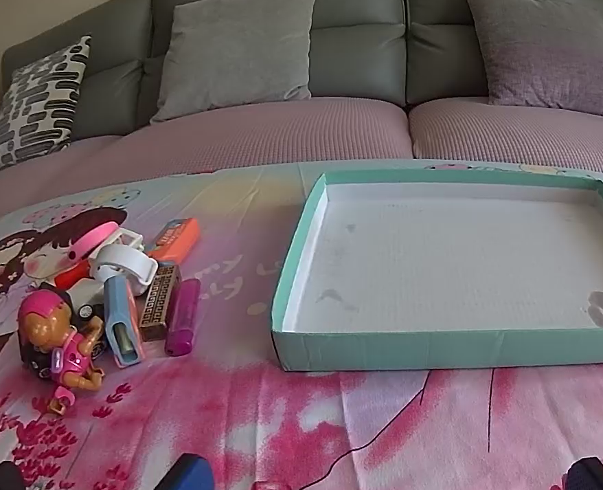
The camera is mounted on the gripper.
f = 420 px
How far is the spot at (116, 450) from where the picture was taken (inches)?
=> 7.8 in.
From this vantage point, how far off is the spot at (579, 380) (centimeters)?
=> 19.3 cm.
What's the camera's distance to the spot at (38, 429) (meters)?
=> 0.220 m.
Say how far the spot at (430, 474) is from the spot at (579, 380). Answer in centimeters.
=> 10.9 cm.
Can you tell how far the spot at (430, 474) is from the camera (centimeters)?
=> 16.4 cm.
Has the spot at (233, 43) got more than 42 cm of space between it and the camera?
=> Yes.
